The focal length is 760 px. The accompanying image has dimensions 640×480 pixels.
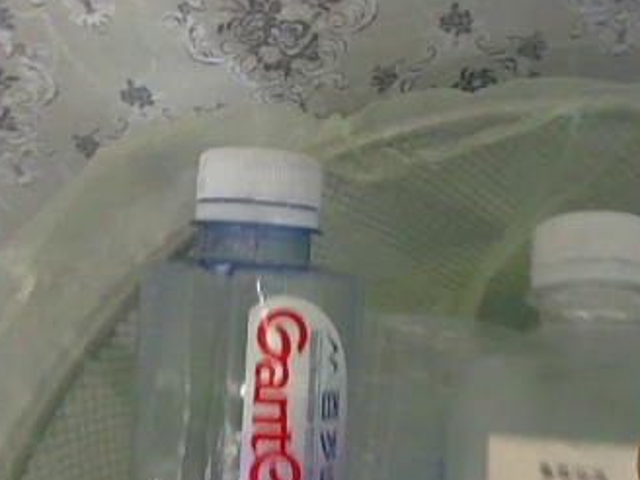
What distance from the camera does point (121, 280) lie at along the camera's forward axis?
7.96 inches

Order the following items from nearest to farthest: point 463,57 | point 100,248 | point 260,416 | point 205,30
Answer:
1. point 260,416
2. point 100,248
3. point 205,30
4. point 463,57

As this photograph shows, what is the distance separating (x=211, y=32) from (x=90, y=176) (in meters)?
0.078

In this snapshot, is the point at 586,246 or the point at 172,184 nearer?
the point at 586,246

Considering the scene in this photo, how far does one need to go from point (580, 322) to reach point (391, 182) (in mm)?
70

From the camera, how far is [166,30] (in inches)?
9.73

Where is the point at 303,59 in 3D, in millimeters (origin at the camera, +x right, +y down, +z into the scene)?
(-6, -64, 264)

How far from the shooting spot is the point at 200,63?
260 mm

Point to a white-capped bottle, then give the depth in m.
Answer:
(588, 443), 0.155 m

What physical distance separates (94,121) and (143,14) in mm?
53

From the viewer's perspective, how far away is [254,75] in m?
0.267

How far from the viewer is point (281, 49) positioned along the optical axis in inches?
10.21

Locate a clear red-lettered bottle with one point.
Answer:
(246, 404)

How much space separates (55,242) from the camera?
193 millimetres

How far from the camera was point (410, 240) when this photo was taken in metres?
0.244

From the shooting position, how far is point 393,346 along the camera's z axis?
0.849ft

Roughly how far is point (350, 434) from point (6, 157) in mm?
179

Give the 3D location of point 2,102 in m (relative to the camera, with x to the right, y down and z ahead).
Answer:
(-0.115, -0.049, 0.264)
